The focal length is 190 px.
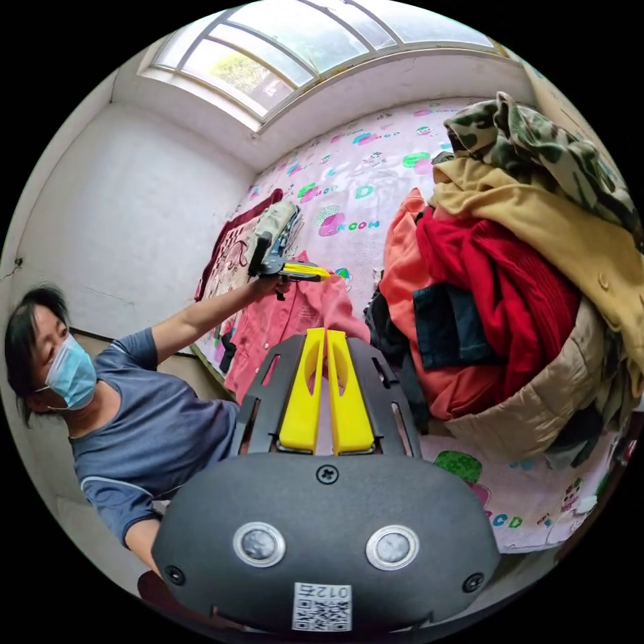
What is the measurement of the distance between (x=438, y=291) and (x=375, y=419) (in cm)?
45.5

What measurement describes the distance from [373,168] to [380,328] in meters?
1.038

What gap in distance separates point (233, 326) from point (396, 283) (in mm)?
1224

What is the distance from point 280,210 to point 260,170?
7.291ft

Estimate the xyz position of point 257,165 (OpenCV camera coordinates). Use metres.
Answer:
(-0.988, -2.522, 2.191)

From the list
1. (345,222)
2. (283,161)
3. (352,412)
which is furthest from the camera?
(283,161)

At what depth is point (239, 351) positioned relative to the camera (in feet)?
3.845

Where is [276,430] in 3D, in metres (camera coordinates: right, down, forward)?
(-0.016, 0.037, 0.061)

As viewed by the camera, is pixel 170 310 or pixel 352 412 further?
pixel 170 310

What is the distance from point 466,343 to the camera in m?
0.312

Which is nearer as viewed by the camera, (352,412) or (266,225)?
(352,412)

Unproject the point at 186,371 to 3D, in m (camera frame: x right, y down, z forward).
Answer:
(-1.877, 0.611, 2.196)

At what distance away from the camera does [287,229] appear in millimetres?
1082

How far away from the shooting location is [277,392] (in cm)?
7.5

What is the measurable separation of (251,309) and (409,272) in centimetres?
95.6

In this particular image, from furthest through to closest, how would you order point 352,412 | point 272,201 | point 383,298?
1. point 272,201
2. point 383,298
3. point 352,412

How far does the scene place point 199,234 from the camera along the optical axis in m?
2.058

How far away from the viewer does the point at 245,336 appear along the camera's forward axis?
45.17 inches

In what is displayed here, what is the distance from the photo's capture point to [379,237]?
776 mm

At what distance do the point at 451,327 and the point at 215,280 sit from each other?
83.95 inches

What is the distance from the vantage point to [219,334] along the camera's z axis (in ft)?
4.698

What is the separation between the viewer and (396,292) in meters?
0.559

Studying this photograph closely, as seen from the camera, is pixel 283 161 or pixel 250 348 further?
pixel 283 161
